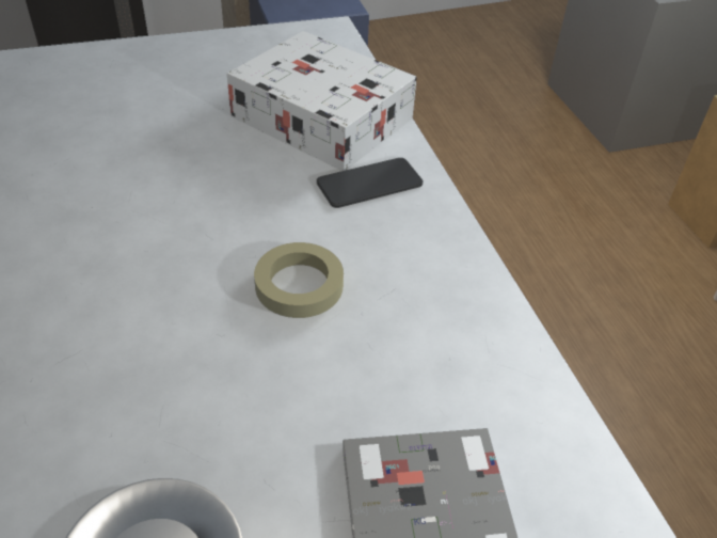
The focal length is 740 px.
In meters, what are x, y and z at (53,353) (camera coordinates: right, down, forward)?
(-0.360, 0.100, 0.879)

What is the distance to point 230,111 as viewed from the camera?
1241 millimetres

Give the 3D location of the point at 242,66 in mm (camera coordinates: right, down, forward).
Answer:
(-188, -329, 1209)

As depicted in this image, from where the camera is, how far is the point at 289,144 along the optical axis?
1.196m

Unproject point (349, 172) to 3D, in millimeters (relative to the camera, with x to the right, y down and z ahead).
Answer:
(-14, -148, 1140)

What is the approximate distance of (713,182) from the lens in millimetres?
2318

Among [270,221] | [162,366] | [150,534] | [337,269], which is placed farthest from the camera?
[270,221]

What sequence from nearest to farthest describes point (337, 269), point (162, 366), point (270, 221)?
point (162, 366) < point (337, 269) < point (270, 221)

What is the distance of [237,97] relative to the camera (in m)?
1.211

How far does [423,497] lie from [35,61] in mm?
1077

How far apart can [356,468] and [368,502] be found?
1.56 inches

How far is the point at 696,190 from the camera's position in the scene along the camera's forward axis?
2.399 metres

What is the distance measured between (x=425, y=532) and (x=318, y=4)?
1643 millimetres

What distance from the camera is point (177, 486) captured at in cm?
74.8

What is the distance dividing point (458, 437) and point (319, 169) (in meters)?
0.520

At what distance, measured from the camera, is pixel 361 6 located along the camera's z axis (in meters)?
2.031

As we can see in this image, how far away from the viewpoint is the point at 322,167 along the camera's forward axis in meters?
1.161

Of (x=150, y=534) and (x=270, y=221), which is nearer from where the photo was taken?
(x=150, y=534)

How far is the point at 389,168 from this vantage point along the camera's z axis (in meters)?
1.152

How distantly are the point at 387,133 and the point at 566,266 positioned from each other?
4.150 ft

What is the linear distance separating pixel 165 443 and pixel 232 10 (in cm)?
175.1

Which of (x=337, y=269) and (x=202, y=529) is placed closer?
(x=202, y=529)
